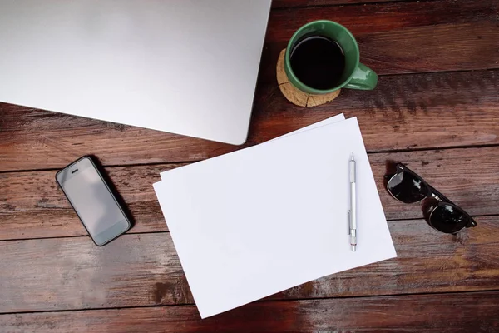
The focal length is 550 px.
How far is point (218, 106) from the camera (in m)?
0.70
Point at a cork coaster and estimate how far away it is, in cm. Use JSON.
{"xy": [297, 92], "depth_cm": 76.4}
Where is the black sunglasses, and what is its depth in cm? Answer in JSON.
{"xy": [423, 191], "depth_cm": 77.7}
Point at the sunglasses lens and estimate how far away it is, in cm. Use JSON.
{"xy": [448, 218], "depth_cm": 78.0}
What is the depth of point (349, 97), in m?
0.78
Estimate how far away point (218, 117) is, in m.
0.71
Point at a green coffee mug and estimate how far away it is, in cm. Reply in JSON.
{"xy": [350, 52], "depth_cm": 70.0}
